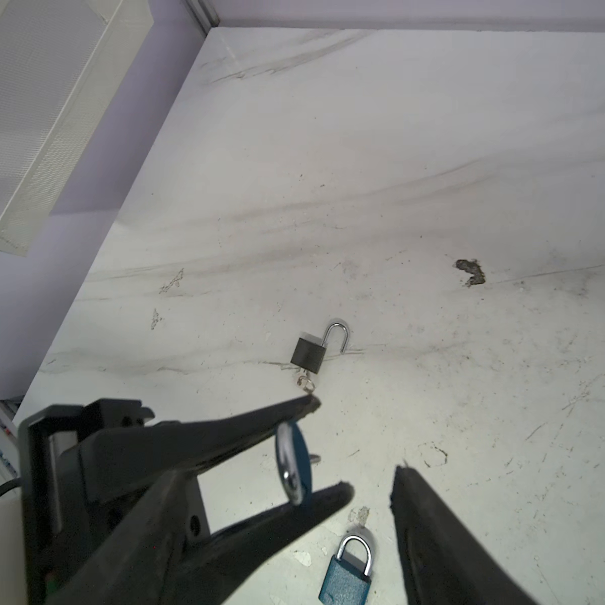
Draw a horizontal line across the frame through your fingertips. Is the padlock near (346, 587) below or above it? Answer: below
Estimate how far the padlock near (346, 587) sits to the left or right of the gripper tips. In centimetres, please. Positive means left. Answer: -5.6
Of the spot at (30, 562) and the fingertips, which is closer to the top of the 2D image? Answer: the fingertips
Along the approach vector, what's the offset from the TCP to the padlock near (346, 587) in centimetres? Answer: 9.4
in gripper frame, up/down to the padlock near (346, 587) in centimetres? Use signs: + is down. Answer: 26.0
